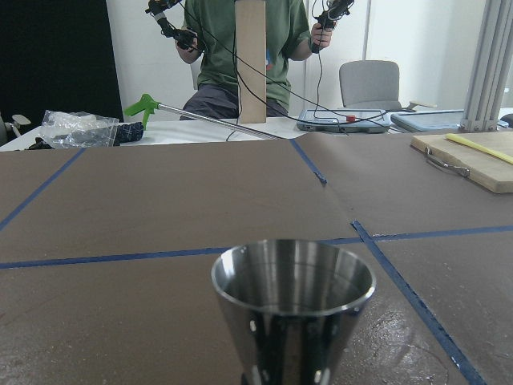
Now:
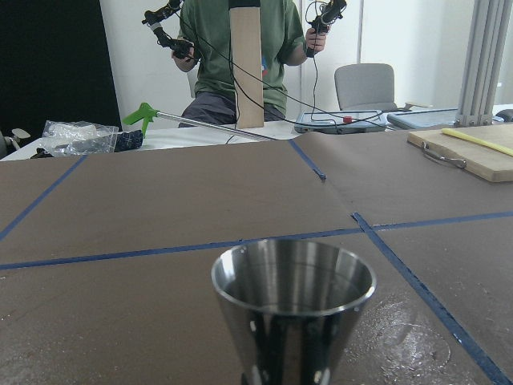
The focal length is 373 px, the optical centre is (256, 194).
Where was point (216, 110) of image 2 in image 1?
[217, 103]
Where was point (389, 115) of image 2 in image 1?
[392, 115]
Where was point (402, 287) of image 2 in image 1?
[401, 304]
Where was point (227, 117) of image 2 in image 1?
[229, 111]
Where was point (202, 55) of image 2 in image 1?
[206, 47]
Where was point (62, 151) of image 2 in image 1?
[60, 142]
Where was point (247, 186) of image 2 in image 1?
[246, 188]
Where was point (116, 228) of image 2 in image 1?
[111, 228]
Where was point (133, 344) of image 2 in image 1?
[123, 356]
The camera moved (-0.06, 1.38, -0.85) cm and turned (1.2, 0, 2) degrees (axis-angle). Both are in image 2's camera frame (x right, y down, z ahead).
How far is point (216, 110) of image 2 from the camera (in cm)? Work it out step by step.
Match in image 1: (217, 103)
Lens distortion: small
Without the rotation = (217, 103) rotated by (-1.2, 0, -2) degrees = (214, 113)
Disparity in y = 113 - 110 = 3 px, too small to triangulate
Depth: about 154.3 cm
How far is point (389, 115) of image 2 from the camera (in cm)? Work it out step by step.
Match in image 1: (392, 115)
Lens distortion: small
Without the rotation = (392, 115) rotated by (-1.2, 0, -2) degrees = (389, 118)
Disparity in y = 118 - 115 = 3 px, too small to triangulate
Depth: about 130.7 cm
